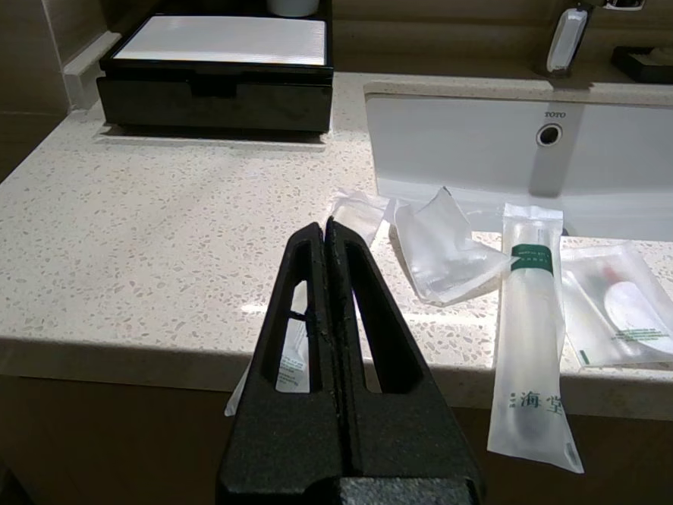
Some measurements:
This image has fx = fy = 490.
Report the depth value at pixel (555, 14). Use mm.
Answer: Looks like 672 mm.
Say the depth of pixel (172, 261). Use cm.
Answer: It's about 34.0 cm away.
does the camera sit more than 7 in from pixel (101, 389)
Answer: yes
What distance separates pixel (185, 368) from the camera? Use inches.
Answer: Somewhere near 11.2 in.
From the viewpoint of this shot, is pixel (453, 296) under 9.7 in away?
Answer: no
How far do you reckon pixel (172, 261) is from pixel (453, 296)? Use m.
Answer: Roughly 0.191 m in a straight line.
